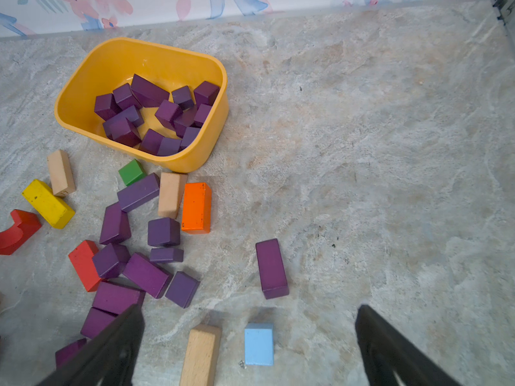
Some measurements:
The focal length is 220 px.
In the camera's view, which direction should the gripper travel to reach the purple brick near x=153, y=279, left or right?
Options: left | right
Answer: left
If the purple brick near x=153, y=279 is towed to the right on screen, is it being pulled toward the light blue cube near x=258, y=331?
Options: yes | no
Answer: yes
